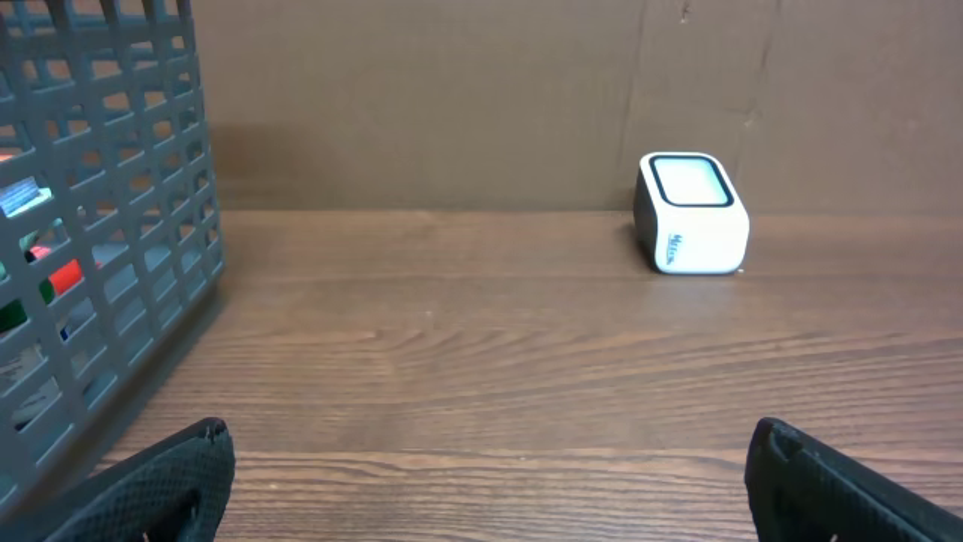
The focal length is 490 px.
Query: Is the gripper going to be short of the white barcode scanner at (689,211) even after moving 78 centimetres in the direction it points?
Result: no
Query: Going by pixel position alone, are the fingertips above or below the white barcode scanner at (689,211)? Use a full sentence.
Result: In the photo, the fingertips are below the white barcode scanner at (689,211).
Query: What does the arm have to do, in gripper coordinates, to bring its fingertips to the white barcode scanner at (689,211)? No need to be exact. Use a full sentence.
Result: Using the gripper's own axes, the move from the fingertips to the white barcode scanner at (689,211) is 20 centimetres to the right, 8 centimetres down and 37 centimetres forward.
